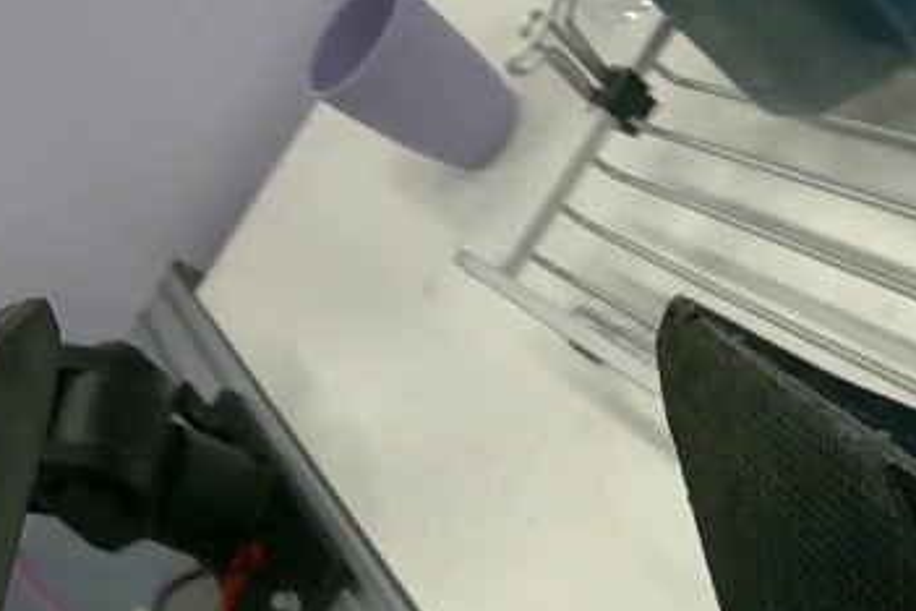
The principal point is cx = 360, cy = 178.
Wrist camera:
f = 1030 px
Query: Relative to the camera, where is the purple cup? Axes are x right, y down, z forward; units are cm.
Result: 1.8, -5.6, 52.7
